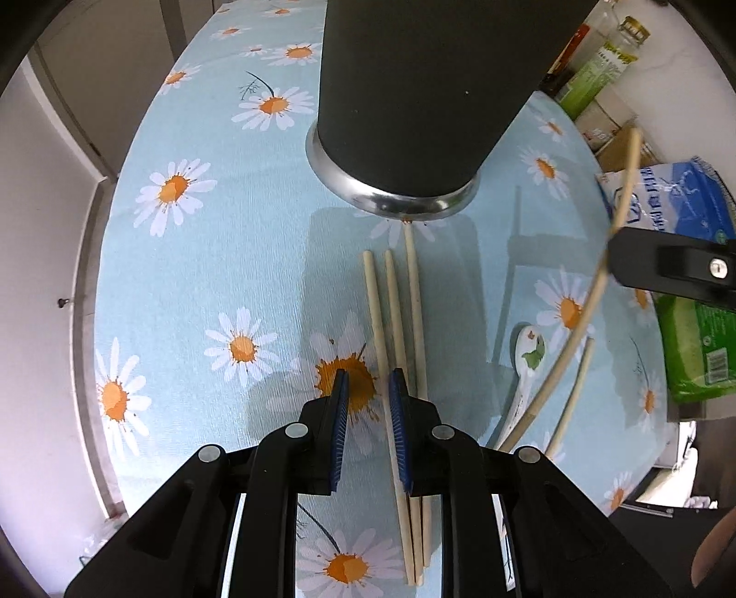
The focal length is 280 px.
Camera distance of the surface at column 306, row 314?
5.3 in
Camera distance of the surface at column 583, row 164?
8.4 in
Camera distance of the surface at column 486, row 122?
3.8 in
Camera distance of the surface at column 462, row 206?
6.4 in
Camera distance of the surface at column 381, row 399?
5.1 in
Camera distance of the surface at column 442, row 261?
6.0 in
